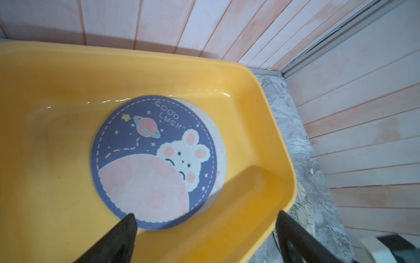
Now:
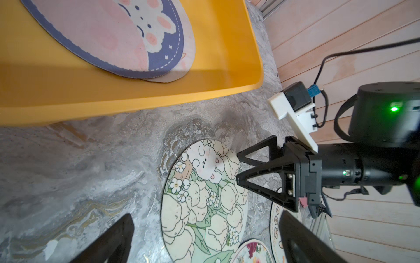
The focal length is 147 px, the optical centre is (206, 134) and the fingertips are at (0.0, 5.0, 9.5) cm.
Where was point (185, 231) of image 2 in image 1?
out of view
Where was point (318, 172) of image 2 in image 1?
out of view
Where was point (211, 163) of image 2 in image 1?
out of view
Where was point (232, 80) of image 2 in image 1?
[264, 179]
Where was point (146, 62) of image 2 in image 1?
[187, 203]
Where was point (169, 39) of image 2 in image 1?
[204, 168]
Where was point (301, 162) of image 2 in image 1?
out of view
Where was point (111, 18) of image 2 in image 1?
[160, 177]
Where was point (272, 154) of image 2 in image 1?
out of view
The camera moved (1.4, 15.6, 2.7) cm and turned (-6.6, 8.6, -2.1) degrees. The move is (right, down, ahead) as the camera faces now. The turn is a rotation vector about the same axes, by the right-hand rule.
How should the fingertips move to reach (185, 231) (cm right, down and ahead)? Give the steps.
Match in image 1: out of view, so can't triangulate
Depth ≈ 19.3 cm
Right of the camera ≈ -2.7 cm
Down from the camera ≈ 11.9 cm
Offset = (right, down, depth) - fingertips = (-2.7, 11.9, 19.3) - (0.0, 5.0, 9.5) = (-2.7, 6.9, 9.8) cm
Would the fingertips close on that exact spot? no
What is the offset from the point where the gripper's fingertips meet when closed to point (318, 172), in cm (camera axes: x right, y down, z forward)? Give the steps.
Match in image 1: out of view, so can't triangulate
Depth ≈ 17.4 cm
Right of the camera ≈ 13.3 cm
Down from the camera ≈ 4.2 cm
Offset = (right, down, depth) - fingertips = (13.3, 4.2, 17.4) - (0.0, 5.0, 9.5) = (13.3, -0.8, 7.9) cm
Would the fingertips close on that exact spot? no
